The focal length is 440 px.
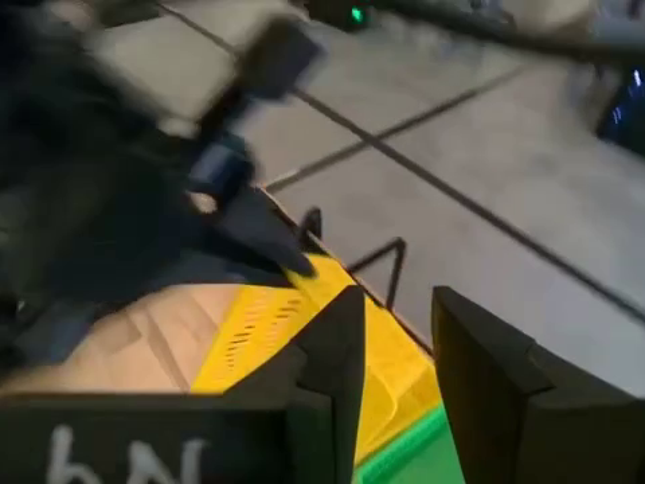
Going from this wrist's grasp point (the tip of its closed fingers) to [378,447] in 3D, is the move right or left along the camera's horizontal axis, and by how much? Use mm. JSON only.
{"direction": "right", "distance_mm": 31}

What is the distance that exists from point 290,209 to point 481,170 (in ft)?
3.175

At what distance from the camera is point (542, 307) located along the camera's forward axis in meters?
1.536

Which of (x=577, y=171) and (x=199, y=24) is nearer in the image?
(x=577, y=171)

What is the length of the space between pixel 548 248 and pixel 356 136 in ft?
3.576

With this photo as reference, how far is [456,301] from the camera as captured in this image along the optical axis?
9.4 cm

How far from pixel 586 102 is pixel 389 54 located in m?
1.299

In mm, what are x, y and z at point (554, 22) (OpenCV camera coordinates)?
(1653, -1569, 2952)

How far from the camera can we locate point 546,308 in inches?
60.47

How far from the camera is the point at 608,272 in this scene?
5.425 feet

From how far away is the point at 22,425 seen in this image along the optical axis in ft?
0.114

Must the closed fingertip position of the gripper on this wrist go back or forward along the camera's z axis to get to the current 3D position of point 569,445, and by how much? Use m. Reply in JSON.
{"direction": "back", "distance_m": 0.060}

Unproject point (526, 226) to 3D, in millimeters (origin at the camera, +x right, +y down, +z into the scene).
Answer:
(885, -68, 1820)

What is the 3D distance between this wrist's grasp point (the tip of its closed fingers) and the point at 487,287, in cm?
161.7

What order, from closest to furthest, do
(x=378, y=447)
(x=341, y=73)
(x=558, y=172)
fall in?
1. (x=378, y=447)
2. (x=558, y=172)
3. (x=341, y=73)

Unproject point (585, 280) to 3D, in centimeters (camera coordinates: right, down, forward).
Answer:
(103.3, 15.0, 162.8)

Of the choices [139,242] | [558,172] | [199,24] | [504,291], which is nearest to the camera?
[139,242]

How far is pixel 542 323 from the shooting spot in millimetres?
1491

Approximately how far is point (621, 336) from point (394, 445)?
1.483m

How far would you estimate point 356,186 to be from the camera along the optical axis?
198.1cm

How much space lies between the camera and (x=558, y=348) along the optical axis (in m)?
1.421

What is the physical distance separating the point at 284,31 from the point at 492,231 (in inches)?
70.54

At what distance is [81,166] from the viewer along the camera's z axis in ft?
0.455

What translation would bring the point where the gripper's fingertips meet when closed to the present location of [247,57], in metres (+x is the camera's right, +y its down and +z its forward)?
(-0.047, -0.092, 0.065)

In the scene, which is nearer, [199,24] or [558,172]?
[558,172]

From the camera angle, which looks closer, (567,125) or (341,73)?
(567,125)

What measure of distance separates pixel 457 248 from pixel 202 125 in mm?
1657
